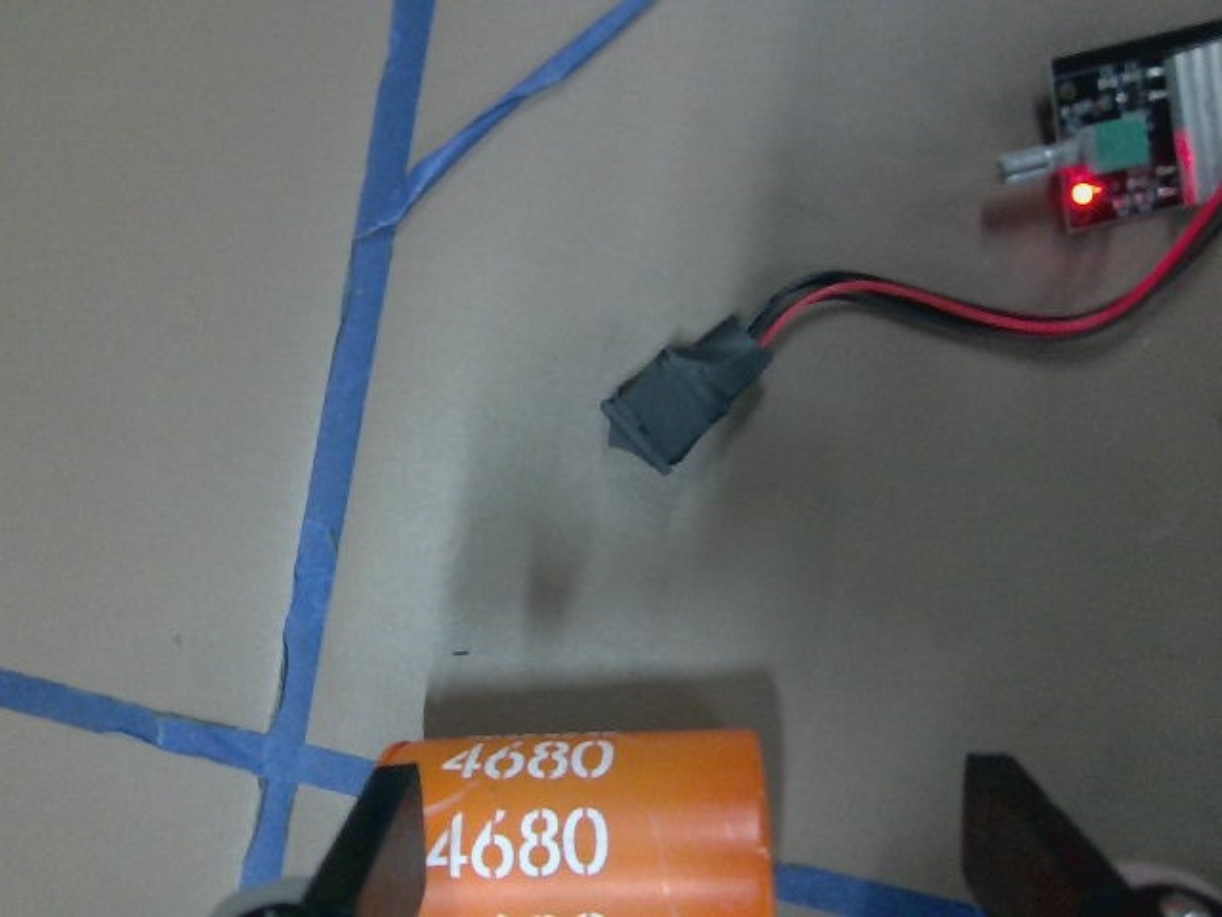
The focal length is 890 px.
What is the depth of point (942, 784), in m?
0.205
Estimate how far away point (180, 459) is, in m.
0.216
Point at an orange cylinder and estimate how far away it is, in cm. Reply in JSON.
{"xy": [575, 822], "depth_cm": 17.1}
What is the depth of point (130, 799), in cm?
22.2
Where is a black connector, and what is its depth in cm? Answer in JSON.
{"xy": [669, 405], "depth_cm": 19.1}
